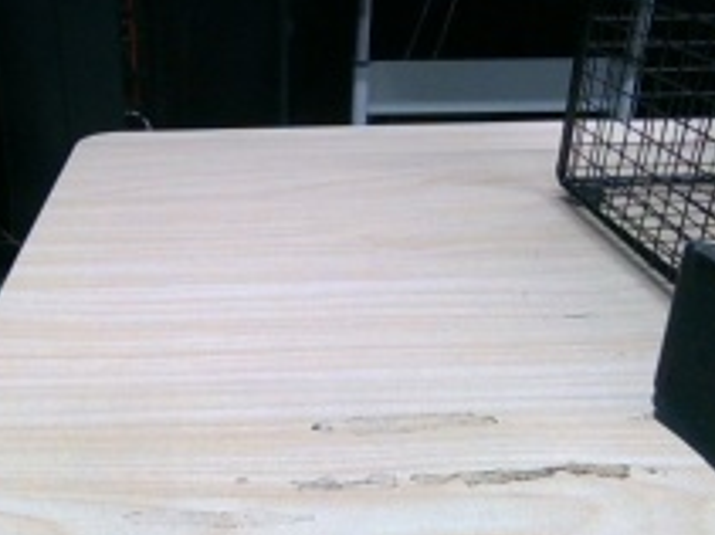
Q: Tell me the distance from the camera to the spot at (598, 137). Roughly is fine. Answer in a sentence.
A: It's about 0.4 metres away.
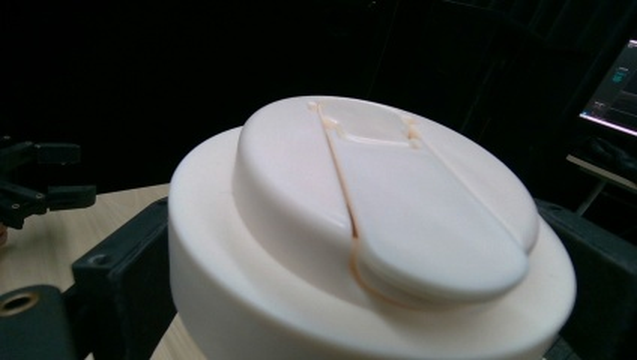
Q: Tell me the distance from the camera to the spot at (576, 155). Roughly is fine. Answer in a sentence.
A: It's about 1.3 metres away.
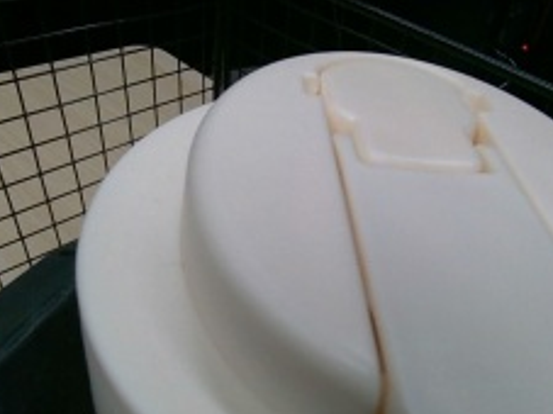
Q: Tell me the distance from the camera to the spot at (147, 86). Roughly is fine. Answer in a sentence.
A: It's about 0.5 metres away.
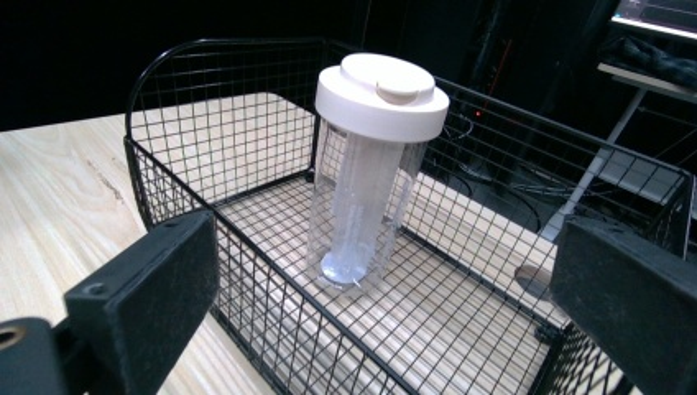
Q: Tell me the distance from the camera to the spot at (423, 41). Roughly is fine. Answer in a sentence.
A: It's about 1.5 metres away.
